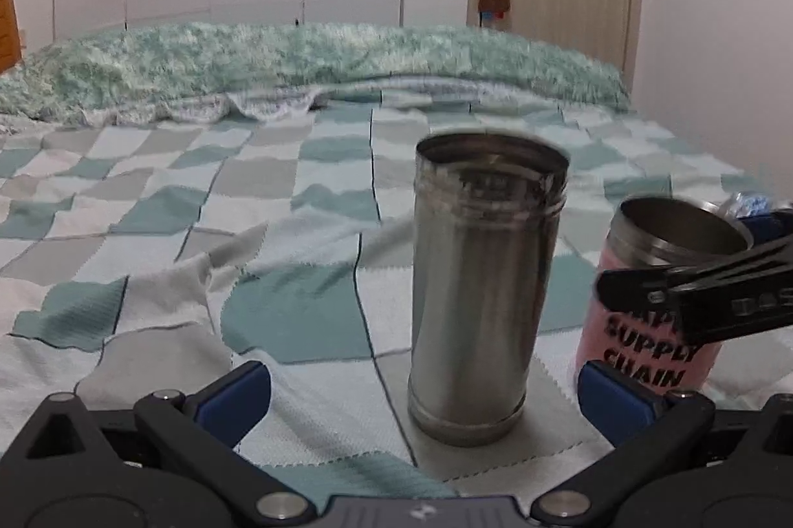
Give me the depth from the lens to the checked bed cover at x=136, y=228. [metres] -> 0.431 metres
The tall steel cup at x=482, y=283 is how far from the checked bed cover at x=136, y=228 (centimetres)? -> 40.3 centimetres
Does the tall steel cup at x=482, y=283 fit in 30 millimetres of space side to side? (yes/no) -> no
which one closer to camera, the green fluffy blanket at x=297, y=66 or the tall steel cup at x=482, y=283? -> the tall steel cup
